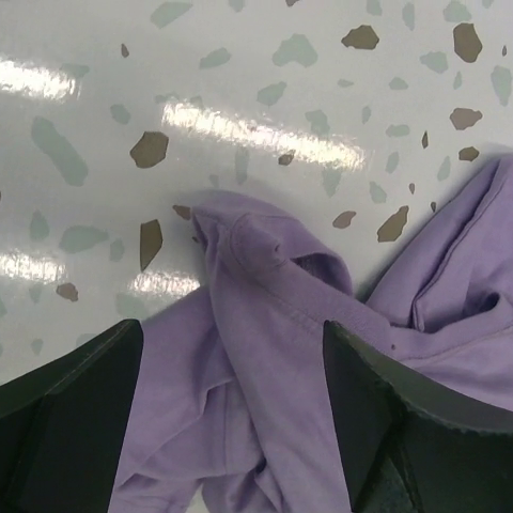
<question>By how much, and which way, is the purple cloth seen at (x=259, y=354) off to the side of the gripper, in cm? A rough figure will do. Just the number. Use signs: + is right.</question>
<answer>+1</answer>
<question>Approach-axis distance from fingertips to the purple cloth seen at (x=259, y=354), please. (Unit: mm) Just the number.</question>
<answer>17</answer>
